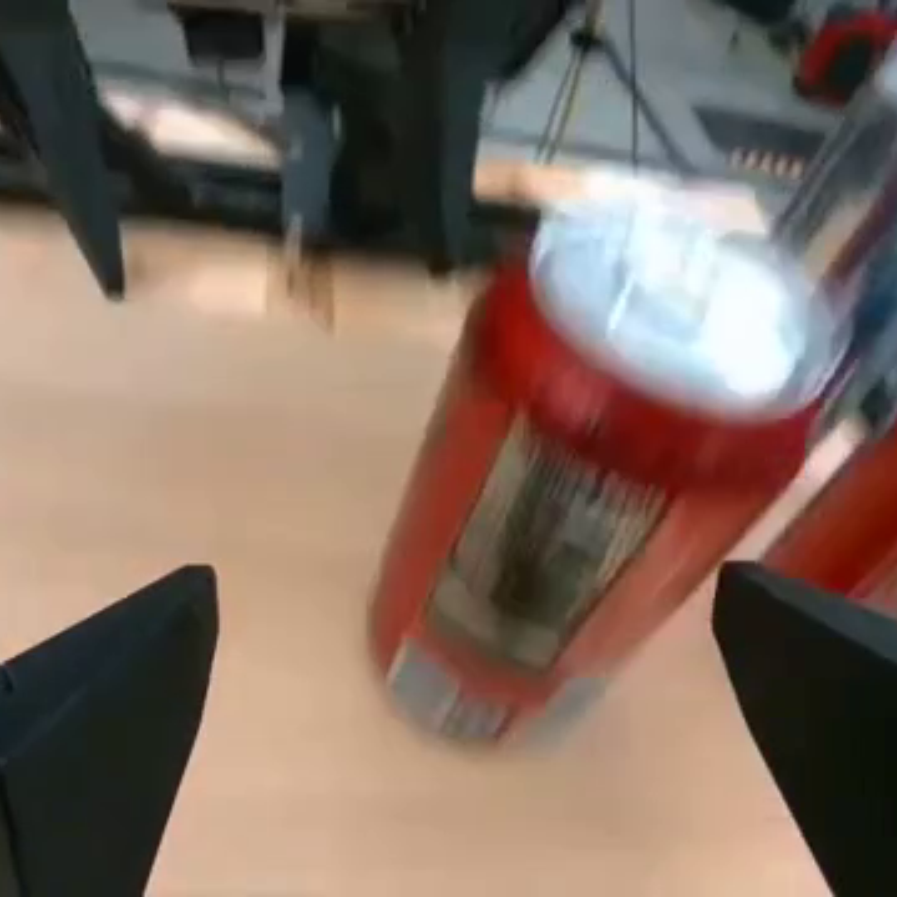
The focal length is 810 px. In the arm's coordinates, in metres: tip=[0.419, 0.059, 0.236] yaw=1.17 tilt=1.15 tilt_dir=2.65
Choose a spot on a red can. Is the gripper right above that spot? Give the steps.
Red can: pixel (619, 439)
Spot straight below the gripper: (355, 853)
Gap right in the image ≈ 0.022 m
Gap up in the image ≈ 0.025 m
Image right, in the arm's axes = (cos(yaw), sin(yaw)) = (cos(1.17), sin(1.17)) = (0.390, 0.921)
Image up, in the arm's axes = (-sin(yaw), cos(yaw)) = (-0.921, 0.390)
Move = gap right × image right + gap up × image up = 0.022 × (0.390, 0.921) + 0.025 × (-0.921, 0.390) = (-0.014, 0.030) m
Goal = tip + move = (0.419, 0.059) + (-0.014, 0.030) = (0.405, 0.089) m
Length of the move = √((-0.014)² + 0.030²) = 0.033 m
Lined up (within 0.02 m)? 0.033 ≥ 0.02, so no
